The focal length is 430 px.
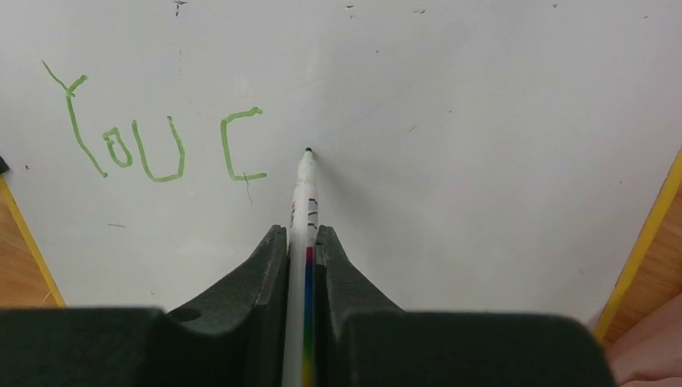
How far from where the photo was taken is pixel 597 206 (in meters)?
0.20

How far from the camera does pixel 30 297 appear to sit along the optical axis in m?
0.34

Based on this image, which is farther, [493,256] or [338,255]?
[493,256]

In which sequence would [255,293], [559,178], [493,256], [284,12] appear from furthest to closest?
[493,256]
[559,178]
[284,12]
[255,293]

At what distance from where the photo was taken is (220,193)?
0.22 metres

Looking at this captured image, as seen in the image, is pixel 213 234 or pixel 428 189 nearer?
pixel 428 189

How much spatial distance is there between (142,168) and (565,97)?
7.94 inches

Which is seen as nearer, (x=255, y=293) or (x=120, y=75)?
(x=255, y=293)

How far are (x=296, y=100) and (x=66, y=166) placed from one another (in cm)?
13.8

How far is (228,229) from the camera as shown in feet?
0.77

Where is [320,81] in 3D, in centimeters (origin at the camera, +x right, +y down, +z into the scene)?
(-0.9, -4.8, 18.2)

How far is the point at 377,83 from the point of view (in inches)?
7.05

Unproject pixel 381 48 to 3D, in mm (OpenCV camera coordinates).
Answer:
(16, -59, 171)

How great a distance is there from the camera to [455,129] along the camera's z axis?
18.5cm

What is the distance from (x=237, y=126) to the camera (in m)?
0.20

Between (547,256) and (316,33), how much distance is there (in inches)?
6.12

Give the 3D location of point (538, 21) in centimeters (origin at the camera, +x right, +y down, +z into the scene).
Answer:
(7.3, -6.4, 15.9)

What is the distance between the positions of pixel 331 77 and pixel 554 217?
0.403ft

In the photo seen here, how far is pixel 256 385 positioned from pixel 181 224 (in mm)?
181

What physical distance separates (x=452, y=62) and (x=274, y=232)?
0.10 m

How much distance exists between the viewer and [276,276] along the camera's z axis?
9.9 cm

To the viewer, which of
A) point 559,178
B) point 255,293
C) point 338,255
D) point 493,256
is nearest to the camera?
point 255,293

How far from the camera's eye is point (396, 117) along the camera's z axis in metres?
0.19
